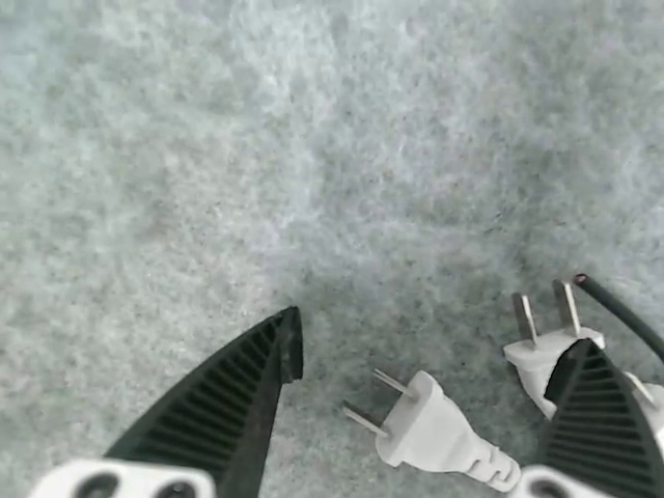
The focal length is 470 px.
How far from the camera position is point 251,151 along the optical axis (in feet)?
0.397

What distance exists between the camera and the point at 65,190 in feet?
0.386

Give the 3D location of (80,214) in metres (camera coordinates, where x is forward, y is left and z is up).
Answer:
(0.119, 0.062, 0.007)

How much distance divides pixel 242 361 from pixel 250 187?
46mm

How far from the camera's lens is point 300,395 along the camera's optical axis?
131mm

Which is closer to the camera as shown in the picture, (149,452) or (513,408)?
(149,452)

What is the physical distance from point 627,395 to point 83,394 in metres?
0.129

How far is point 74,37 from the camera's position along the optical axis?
113mm

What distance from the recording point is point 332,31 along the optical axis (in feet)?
0.390

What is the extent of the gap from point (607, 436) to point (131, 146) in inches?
4.82

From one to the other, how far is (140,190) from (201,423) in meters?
0.062

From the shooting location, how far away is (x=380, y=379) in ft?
0.435

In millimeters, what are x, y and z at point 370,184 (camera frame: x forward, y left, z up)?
(125, -12, 16)

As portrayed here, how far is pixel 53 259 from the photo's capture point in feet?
0.393

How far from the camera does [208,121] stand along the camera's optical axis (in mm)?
119

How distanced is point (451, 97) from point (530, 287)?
0.058 meters

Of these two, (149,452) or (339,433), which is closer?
(149,452)

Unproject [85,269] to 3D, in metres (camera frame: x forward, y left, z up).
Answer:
(0.121, 0.062, -0.006)

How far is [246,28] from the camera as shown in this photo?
117 mm

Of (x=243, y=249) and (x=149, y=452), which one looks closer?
(x=149, y=452)

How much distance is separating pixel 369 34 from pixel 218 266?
2.80 inches
